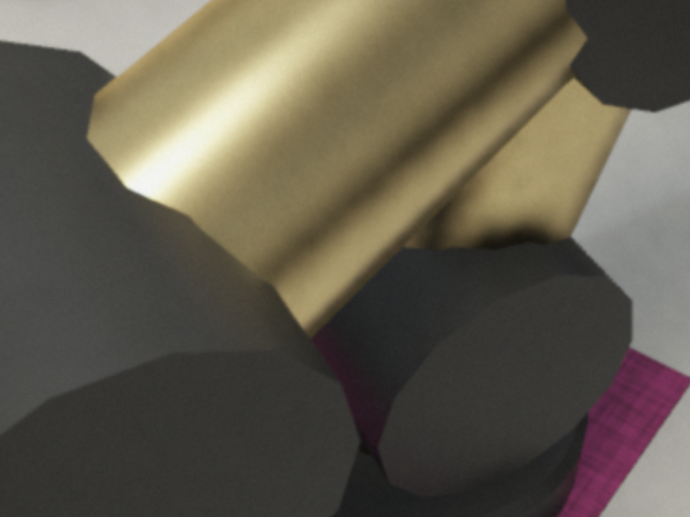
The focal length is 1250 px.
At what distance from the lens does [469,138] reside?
0.298m

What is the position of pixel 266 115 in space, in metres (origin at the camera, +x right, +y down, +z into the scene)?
(-0.017, -0.031, 0.271)

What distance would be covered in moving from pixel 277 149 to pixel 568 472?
0.236 m

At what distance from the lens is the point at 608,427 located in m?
0.512

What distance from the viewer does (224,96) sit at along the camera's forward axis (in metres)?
0.271

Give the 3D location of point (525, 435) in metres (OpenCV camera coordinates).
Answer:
(0.063, 0.062, 0.433)

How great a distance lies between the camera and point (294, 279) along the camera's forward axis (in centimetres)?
27.4

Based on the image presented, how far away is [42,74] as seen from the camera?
28.5cm

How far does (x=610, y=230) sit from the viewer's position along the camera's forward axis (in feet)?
1.973

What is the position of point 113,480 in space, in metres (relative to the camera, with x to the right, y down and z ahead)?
(-0.043, 0.042, 0.236)

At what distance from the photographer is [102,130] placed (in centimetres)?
27.0

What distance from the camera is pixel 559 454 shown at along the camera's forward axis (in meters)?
0.459

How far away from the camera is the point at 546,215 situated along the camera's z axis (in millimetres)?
384
